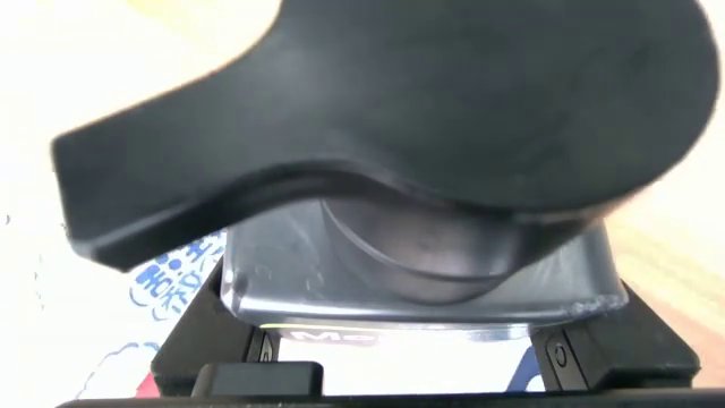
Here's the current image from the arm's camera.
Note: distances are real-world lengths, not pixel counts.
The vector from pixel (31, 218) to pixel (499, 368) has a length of 36 centimetres.
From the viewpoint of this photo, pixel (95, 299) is 26 centimetres away.
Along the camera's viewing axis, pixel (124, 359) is 24 centimetres out.
